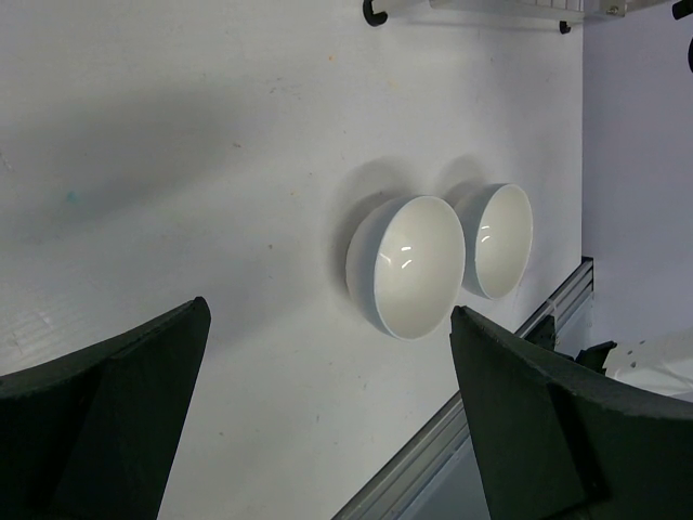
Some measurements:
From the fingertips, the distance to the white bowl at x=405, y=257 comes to 263 millimeters.
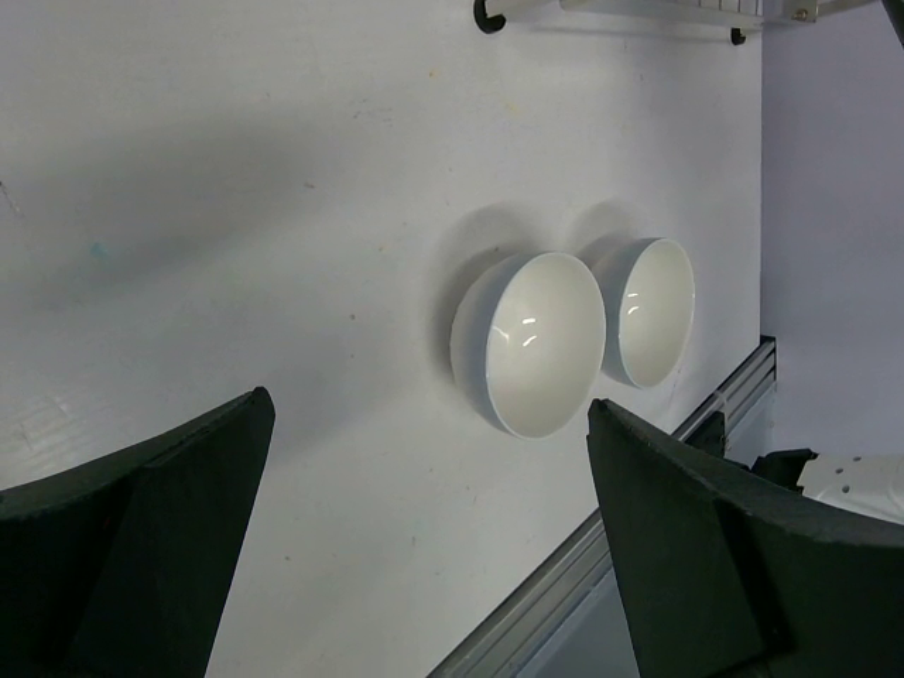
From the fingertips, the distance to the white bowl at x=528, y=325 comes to 267 millimeters.
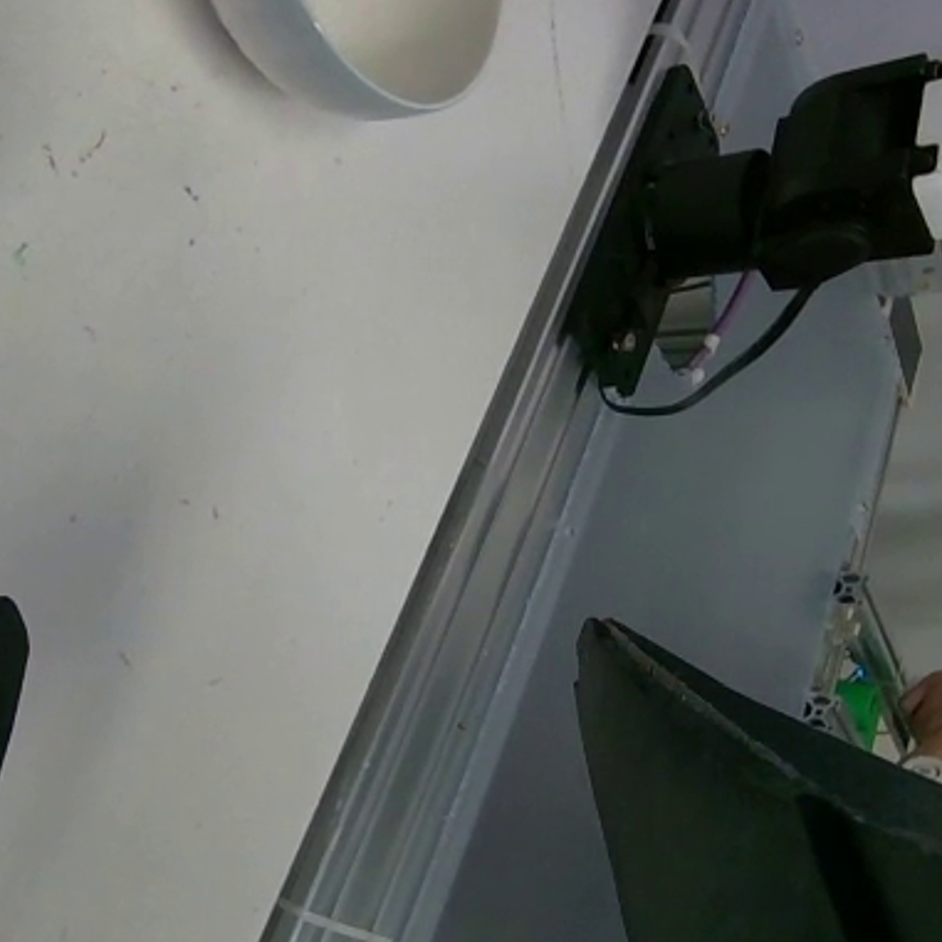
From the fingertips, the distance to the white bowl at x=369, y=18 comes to 287 millimeters.
